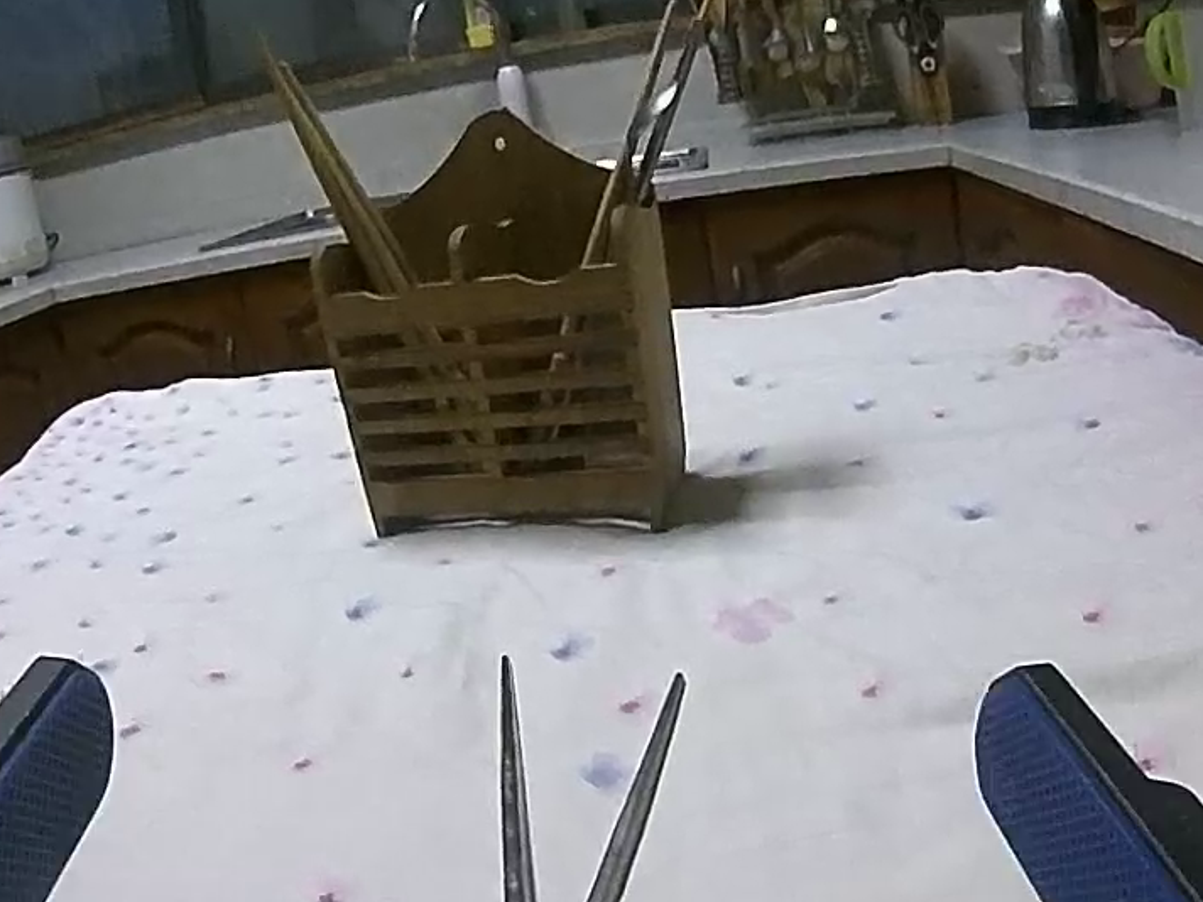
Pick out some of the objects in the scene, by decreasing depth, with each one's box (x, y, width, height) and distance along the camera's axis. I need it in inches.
wooden chopsticks: [262, 42, 221, 404]; 19.8 in
brown utensil holder: [313, 113, 371, 422]; 17.8 in

